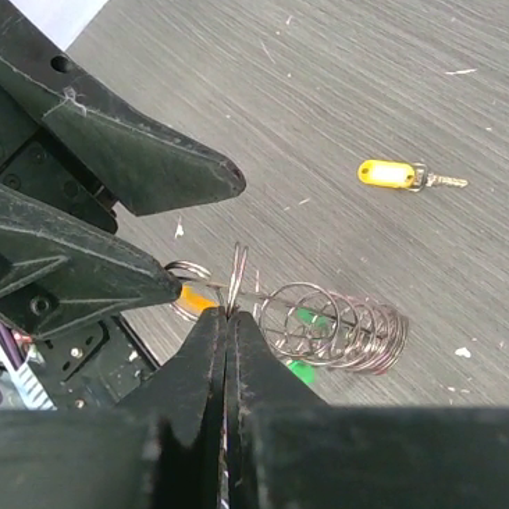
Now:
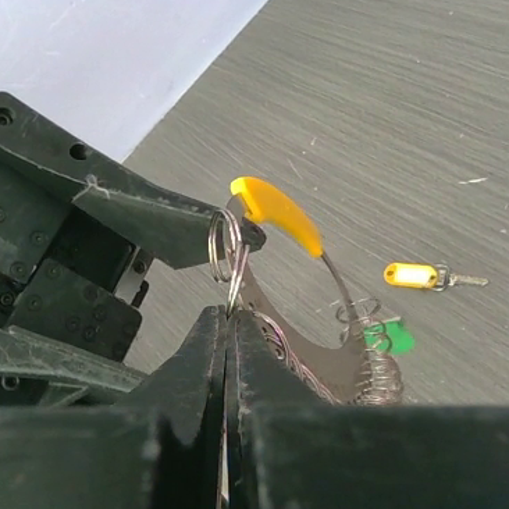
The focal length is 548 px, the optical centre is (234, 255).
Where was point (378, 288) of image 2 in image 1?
[351, 186]
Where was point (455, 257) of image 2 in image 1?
[435, 156]
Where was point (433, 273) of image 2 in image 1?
[410, 172]
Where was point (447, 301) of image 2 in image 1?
[422, 202]
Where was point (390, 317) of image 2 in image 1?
[361, 218]
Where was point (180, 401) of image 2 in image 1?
on the gripper
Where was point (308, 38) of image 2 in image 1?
out of view
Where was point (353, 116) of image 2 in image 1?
out of view
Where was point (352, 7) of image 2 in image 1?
out of view
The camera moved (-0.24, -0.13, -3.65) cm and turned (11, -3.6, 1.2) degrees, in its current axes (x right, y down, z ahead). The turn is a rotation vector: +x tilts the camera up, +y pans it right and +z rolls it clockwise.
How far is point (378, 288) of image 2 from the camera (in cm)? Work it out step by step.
Same point in image 1: (351, 186)
Lens distortion: small
Corrected for the turn = (351, 186) rotated by (-11, 3.6, -1.2) degrees = (386, 289)
Parallax in x = 386 - 378 = 8 px, too small to triangulate
Depth ~ 51.1 cm
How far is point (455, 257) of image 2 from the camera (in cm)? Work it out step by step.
Same point in image 1: (435, 156)
Lens distortion: small
Corrected for the turn = (435, 156) rotated by (-11, 3.6, -1.2) degrees = (470, 257)
Parallax in x = 470 - 455 = 15 px
Pixels from centre = 470 - 234 = 236 px
Depth = (focal length * move right - pixels from centre * move ahead) / parallax = (548 * (-0.24) - 236 * (-3.65)) / 15 = (-131.52 - (-861.4)) / 15 = 729.88 / 15 = 48.7 cm
